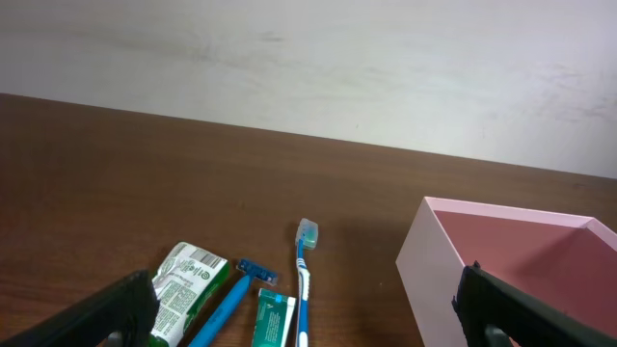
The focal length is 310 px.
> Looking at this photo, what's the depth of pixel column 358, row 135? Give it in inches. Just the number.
25.1
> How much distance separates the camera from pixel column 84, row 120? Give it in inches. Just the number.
20.9
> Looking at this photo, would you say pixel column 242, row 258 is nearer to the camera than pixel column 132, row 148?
yes
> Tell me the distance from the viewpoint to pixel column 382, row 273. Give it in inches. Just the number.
13.4
